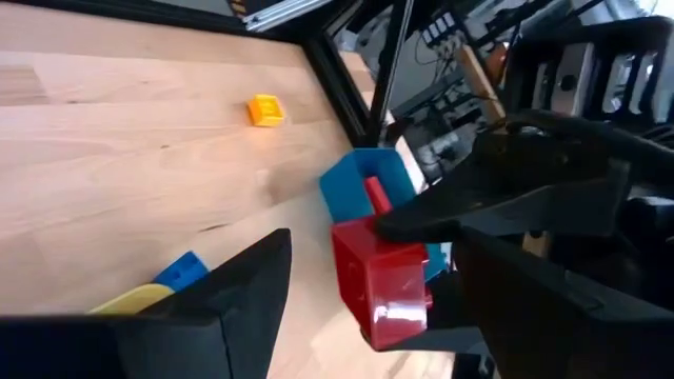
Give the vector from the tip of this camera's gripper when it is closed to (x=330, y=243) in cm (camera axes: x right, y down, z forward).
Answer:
(-1.8, 4.8, 31.9)

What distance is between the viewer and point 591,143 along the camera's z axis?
11.4 cm

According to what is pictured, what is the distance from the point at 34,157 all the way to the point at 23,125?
0.026m

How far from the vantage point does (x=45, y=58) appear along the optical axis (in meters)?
0.275

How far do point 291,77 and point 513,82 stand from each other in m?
0.408

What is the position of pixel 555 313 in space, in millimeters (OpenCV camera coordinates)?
(41, 23, 63)

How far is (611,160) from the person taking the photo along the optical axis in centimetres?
11.0

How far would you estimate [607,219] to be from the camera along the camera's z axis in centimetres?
11.3

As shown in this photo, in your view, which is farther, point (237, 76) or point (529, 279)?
point (237, 76)

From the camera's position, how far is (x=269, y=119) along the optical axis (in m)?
0.417

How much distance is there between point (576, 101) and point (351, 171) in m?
0.307

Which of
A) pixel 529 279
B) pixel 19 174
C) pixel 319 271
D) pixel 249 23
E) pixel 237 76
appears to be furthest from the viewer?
pixel 249 23

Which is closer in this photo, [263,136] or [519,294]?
[519,294]

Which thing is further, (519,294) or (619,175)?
(619,175)

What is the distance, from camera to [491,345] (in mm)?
85

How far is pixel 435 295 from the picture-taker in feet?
0.454

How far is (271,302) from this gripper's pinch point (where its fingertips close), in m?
0.037

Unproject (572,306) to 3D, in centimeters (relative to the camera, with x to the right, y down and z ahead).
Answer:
(4.1, 2.0, 5.9)

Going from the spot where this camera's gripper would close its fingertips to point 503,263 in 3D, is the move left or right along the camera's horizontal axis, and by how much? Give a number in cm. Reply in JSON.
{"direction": "right", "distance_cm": 2.8}

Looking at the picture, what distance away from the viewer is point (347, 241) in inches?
4.43

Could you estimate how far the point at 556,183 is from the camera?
4.56 inches

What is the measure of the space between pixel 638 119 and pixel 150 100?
360 millimetres

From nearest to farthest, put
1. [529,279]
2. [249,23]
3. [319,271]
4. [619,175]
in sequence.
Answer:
[529,279]
[619,175]
[319,271]
[249,23]

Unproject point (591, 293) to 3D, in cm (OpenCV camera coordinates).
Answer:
(4.8, 1.9, 6.4)

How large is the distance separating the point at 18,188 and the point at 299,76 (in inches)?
15.22

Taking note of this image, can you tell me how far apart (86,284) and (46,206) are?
0.202ft

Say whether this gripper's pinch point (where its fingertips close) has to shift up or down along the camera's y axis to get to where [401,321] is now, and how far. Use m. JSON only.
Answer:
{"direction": "down", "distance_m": 0.022}
